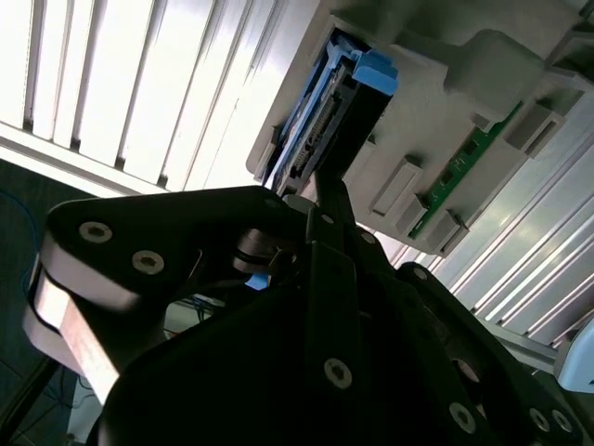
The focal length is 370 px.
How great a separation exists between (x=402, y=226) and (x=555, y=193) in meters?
0.14

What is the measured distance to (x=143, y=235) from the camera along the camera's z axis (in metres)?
0.09

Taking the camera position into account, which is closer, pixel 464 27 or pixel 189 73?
pixel 464 27

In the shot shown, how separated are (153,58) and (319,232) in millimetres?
243

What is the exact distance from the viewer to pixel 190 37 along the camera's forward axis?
0.27m

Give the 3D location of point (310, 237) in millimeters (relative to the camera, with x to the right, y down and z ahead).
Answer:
(4, 5, 110)

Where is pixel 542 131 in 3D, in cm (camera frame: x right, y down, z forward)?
(18.7, -6.8, 27.6)

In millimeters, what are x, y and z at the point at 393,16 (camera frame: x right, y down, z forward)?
(69, -146, 259)

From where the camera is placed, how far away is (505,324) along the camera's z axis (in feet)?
1.37

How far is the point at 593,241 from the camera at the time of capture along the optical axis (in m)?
0.36

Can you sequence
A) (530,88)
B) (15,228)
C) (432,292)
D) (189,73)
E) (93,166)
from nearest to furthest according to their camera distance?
(432,292)
(530,88)
(189,73)
(93,166)
(15,228)

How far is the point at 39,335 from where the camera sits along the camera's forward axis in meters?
0.09

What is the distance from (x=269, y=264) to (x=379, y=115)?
0.08 meters

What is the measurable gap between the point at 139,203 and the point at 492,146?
0.30 m

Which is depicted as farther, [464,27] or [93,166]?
[93,166]

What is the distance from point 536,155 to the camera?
31.4 cm

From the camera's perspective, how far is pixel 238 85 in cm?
29.2

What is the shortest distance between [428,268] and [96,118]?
0.34m

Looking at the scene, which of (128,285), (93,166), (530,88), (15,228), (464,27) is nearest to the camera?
(128,285)

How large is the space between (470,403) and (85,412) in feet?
6.96

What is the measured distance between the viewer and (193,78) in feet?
0.95

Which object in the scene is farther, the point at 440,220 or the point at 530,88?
the point at 440,220

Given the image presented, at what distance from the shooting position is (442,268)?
14.87 inches
